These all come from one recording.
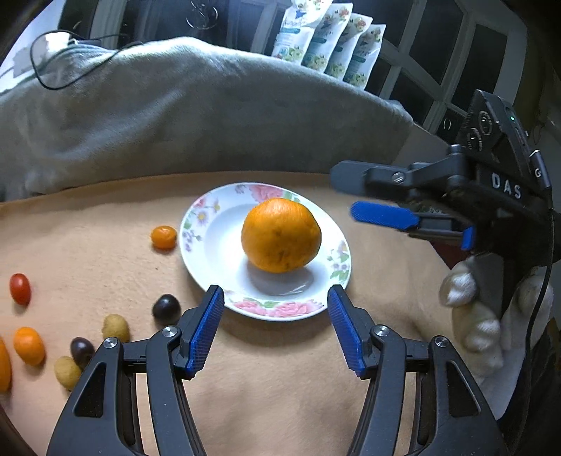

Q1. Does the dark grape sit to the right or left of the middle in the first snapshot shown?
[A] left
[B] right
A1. [A] left

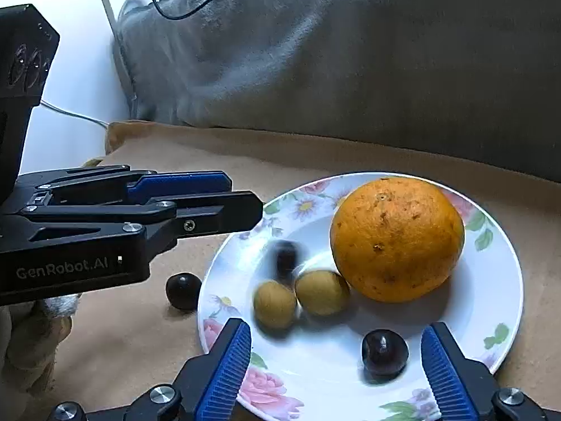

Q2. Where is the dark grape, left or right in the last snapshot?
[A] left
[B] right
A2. [B] right

